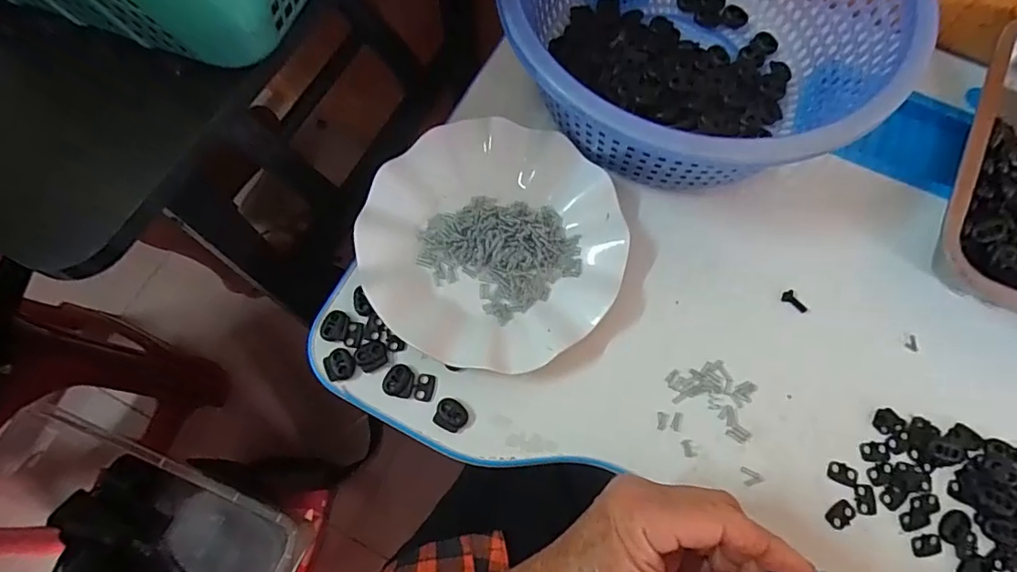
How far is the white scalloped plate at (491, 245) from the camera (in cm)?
37.9
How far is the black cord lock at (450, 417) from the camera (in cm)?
34.9
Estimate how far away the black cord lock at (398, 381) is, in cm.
35.5
